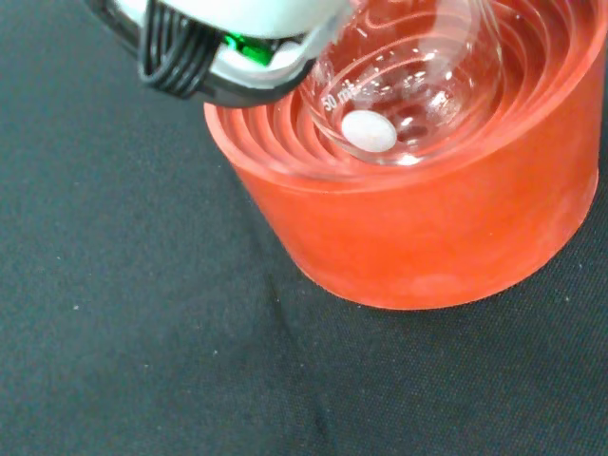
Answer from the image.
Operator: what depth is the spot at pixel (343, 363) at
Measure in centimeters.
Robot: The spot at pixel (343, 363) is at a depth of 15.1 centimeters.
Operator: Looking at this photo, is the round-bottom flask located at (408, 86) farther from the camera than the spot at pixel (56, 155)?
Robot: no
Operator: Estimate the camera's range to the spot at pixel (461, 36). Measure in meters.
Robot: The spot at pixel (461, 36) is at a depth of 0.137 meters.
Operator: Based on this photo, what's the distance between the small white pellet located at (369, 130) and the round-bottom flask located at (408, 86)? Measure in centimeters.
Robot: The actual distance between the small white pellet located at (369, 130) and the round-bottom flask located at (408, 86) is close to 1.4 centimeters.
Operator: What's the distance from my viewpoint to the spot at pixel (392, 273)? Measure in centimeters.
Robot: The spot at pixel (392, 273) appears at a camera distance of 13.7 centimeters.
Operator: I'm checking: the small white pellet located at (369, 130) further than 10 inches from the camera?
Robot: no
